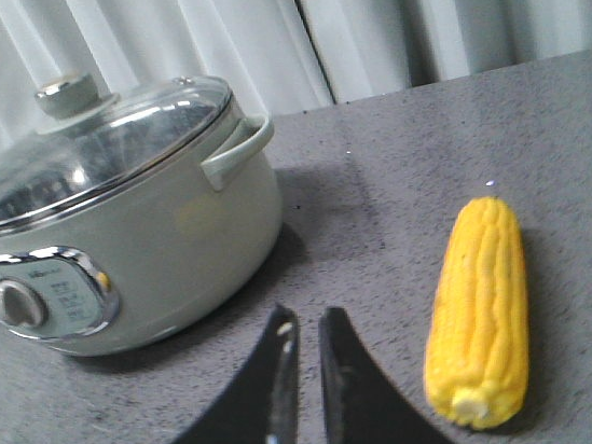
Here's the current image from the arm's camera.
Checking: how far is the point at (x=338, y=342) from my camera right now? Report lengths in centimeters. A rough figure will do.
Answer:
10
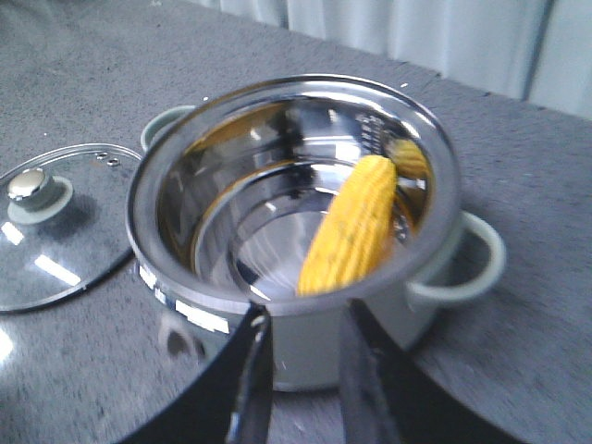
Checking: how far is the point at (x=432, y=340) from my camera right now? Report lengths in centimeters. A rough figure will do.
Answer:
37
